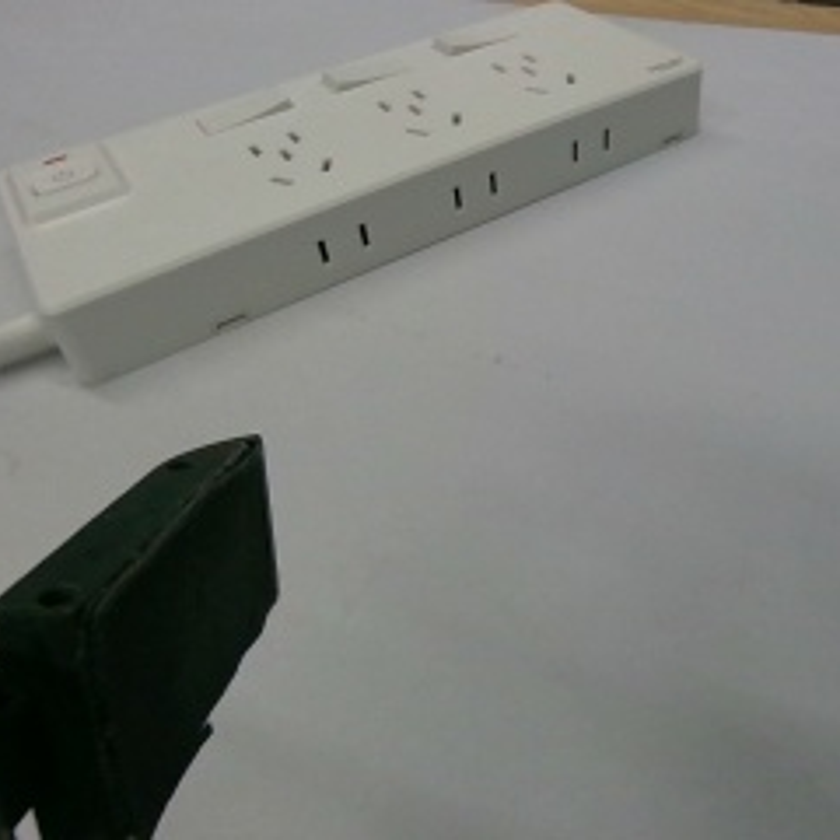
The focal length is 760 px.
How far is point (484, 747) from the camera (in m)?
0.13
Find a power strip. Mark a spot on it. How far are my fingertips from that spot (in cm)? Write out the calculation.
Where the fingertips would meet: pixel (587, 463), depth ≈ 11.2 cm
Power strip: pixel (197, 218), depth ≈ 20.4 cm
Forward = object depth - fingertip depth = 20.4 - 11.2 = 9.2 cm
Right of the fingertips ≈ -9.7 cm
Down from the fingertips ≈ -6.0 cm
Straight-line distance = sqrt(forward^2 + right^2 + down^2) = sqrt(9.2^2 + (-9.7)^2 + (-6.0)^2) = 14.7 cm
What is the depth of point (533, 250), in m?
0.23
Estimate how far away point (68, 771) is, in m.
0.06
